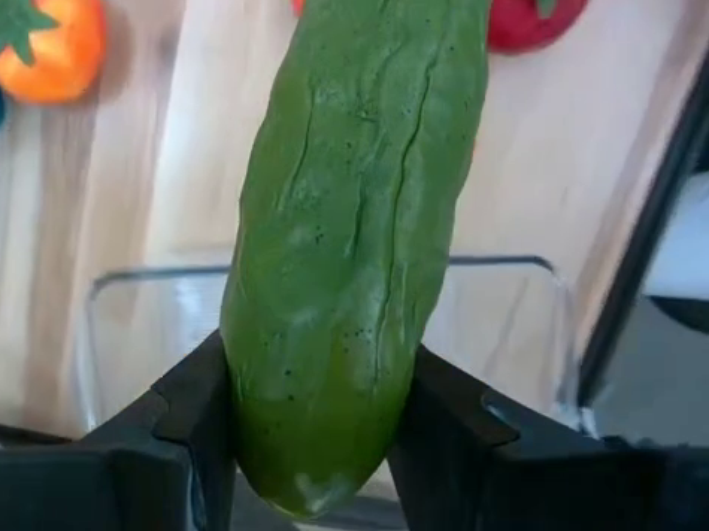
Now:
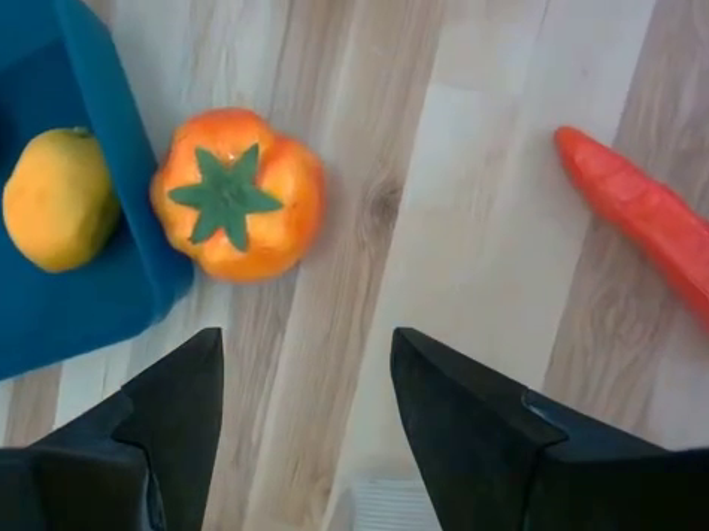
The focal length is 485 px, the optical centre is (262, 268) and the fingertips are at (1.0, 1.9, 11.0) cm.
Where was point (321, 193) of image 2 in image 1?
[102, 23]
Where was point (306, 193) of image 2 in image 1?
[84, 17]
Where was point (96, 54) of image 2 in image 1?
out of view
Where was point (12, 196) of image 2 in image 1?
out of view
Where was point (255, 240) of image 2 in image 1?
[40, 56]
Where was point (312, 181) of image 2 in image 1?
[91, 8]
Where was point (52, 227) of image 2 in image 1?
out of view
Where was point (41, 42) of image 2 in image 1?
out of view
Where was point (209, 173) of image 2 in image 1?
out of view
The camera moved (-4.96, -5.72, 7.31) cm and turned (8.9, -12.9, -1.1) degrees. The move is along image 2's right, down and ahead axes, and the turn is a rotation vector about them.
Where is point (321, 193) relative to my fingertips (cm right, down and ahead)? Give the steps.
Same point in image 1: (102, 23)
Lens distortion: small
With the camera's turn undone = (102, 23) rotated by (-8.9, 12.9, 1.1) degrees = (226, 118)
Disparity in x = 226 - 321 = -95 px
Pixels from centre = 226 - 262 = -36 px
Depth = (focal length * move right - pixels from centre * move ahead) / disparity = (485 * (-4.96) - (-36) * 7.31) / (-95) = (-2405.6 - (-263.16)) / (-95) = -2142.44 / (-95) = 22.6 cm
Right of the camera = (x - centre x) * depth / focal length = (321 - 262) * 22.6 / 485 = 2.7 cm
Down from the camera = (y - centre y) * depth / focal length = (193 - 268) * 22.6 / 485 = -3.5 cm
From the fingertips = (right, down, depth) - fingertips = (2.7, -3.5, 22.6) - (1.0, 1.9, 11.0) = (1.7, -5.4, 11.6) cm
Between the fingers? no
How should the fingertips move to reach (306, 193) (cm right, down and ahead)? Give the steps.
Same point in image 1: (84, 17)
Lens distortion: small
With the camera's turn undone = (84, 17) rotated by (-8.9, 12.9, 1.1) degrees = (211, 114)
Disparity in x = 211 - 306 = -95 px
Pixels from centre = 211 - 262 = -51 px
Depth = (focal length * move right - pixels from centre * move ahead) / disparity = (485 * (-4.96) - (-51) * 7.31) / (-95) = (-2405.6 - (-372.81)) / (-95) = -2032.79 / (-95) = 21.4 cm
Right of the camera = (x - centre x) * depth / focal length = (306 - 262) * 21.4 / 485 = 1.9 cm
Down from the camera = (y - centre y) * depth / focal length = (193 - 268) * 21.4 / 485 = -3.3 cm
From the fingertips = (right, down, depth) - fingertips = (1.9, -3.3, 21.4) - (1.0, 1.9, 11.0) = (0.9, -5.2, 10.4) cm
Between the fingers? no
